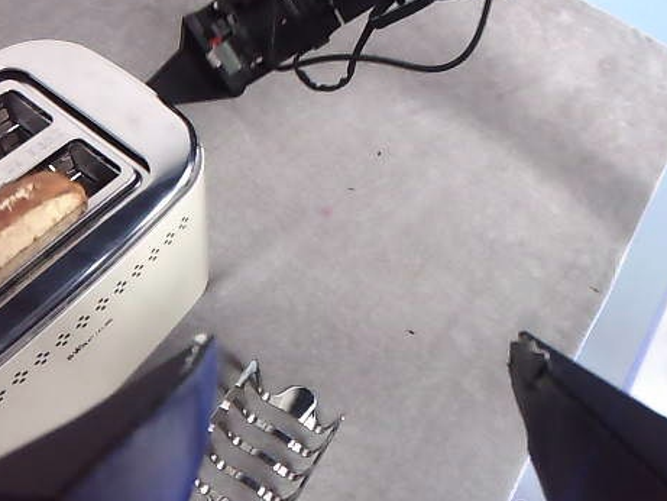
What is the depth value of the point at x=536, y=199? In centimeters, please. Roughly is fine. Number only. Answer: 64
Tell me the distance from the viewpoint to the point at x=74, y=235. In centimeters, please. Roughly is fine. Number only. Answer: 35
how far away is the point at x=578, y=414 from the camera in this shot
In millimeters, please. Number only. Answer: 100
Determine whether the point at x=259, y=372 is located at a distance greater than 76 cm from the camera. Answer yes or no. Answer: No.
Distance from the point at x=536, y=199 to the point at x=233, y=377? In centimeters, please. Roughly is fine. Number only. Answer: 34
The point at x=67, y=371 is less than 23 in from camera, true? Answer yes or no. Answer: Yes.
